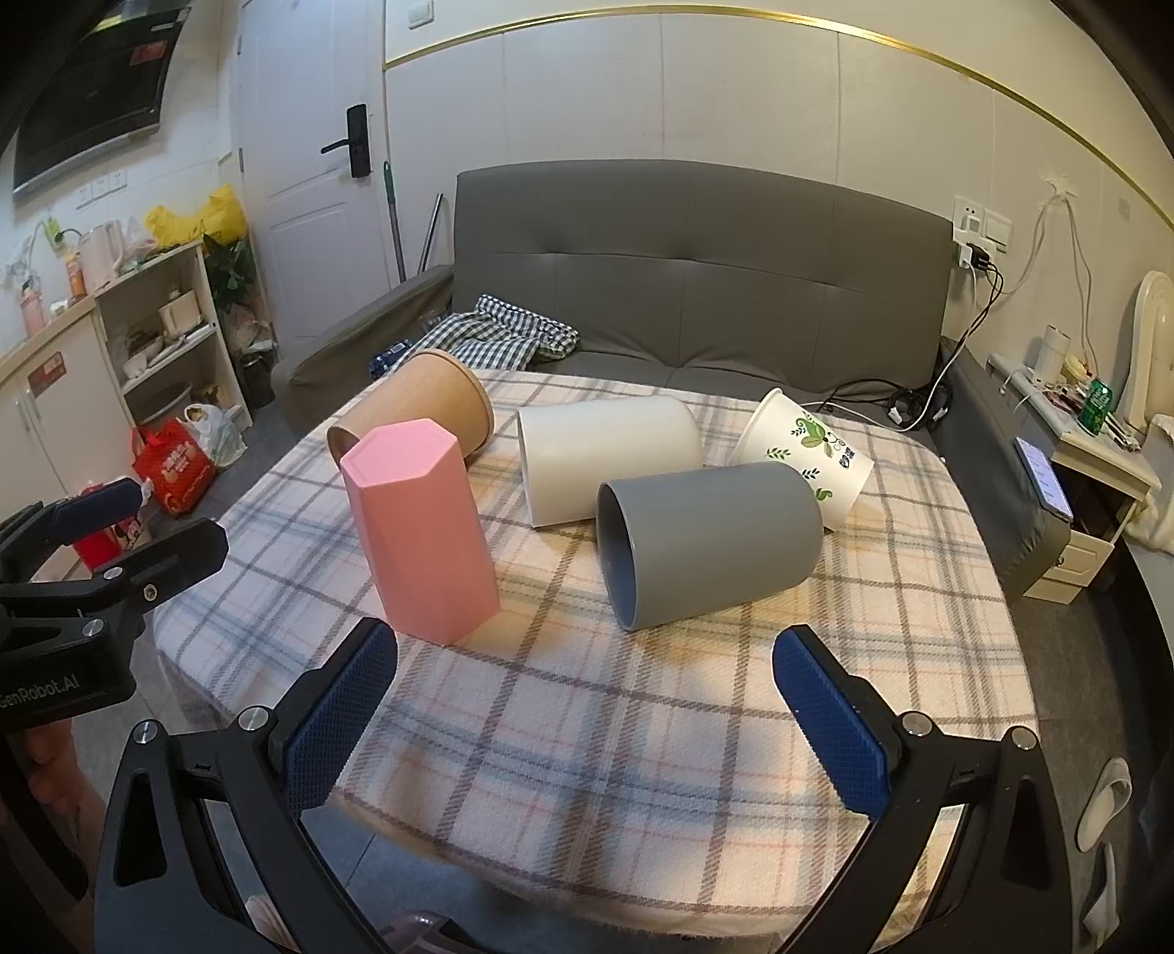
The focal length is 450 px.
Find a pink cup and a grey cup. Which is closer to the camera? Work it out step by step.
Pink cup: at (405, 478), depth ≈ 16.3 cm
Grey cup: at (715, 538), depth ≈ 18.6 cm
Comparison: 16.3 < 18.6
Closer: pink cup
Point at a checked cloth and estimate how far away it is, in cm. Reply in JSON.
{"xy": [633, 780], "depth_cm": 15.9}
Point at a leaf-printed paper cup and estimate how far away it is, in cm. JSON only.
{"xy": [784, 432], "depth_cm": 25.3}
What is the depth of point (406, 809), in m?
0.143
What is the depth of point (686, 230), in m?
0.804
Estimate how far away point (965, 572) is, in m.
0.230
